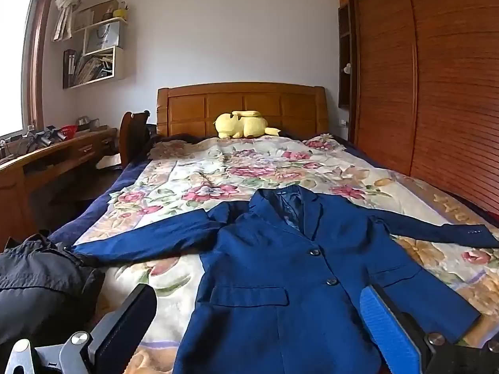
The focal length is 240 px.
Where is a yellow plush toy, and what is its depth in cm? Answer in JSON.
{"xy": [244, 123], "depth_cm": 163.9}
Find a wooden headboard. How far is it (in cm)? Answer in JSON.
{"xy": [295, 109], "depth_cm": 187.4}
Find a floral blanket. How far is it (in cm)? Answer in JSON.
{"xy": [185, 177], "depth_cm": 105.6}
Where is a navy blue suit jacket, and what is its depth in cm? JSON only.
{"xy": [275, 332], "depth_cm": 31.6}
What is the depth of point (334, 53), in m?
1.755
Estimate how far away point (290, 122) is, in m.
1.894
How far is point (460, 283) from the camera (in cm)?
36.6
